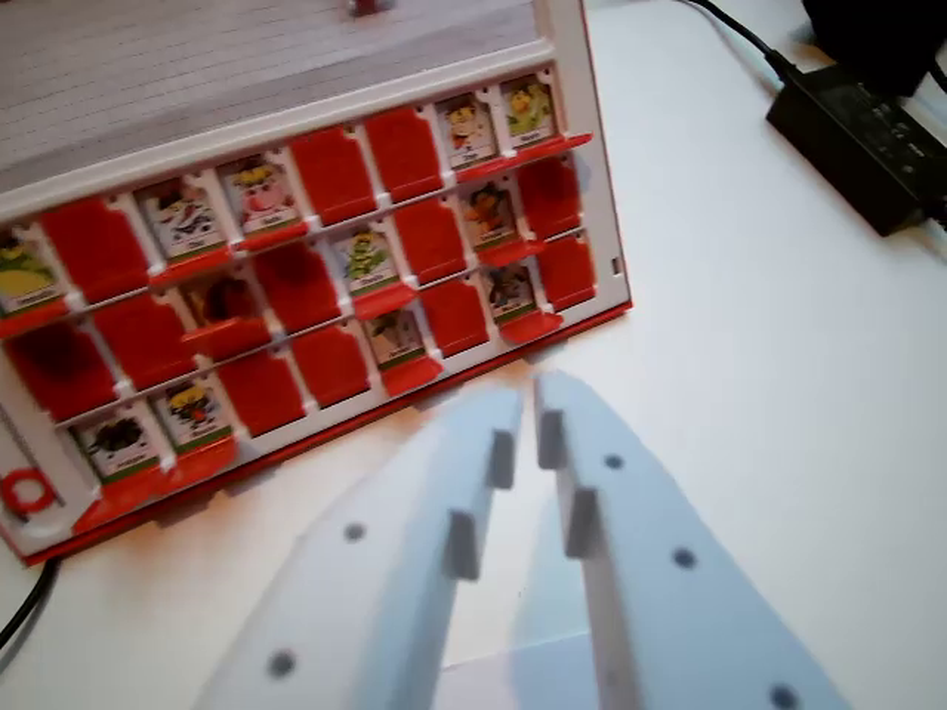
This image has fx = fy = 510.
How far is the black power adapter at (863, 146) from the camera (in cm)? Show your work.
Real size ≈ 6.5 cm
Edges: (829, 180), (903, 108)
Size in pixels = sqrt((903 - 829)^2 + (180 - 108)^2) = 103 px
Distance from the camera = focal length * real size / size in pixels = 510 * 6.5 / 103 = 32.2 cm
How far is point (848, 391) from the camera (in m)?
0.267
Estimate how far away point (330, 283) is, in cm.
22.8
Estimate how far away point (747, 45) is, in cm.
40.0
